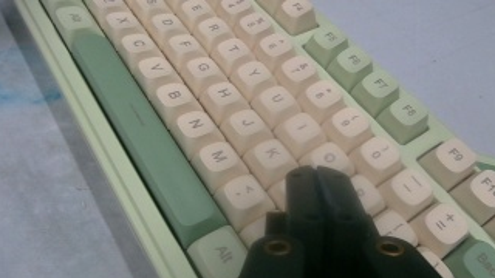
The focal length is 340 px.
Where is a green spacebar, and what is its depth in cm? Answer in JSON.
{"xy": [184, 200], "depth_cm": 12.2}
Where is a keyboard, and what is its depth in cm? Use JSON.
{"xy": [225, 91], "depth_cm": 15.0}
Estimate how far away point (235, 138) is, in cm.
14.0
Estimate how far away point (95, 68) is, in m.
0.15
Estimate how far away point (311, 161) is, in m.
0.14
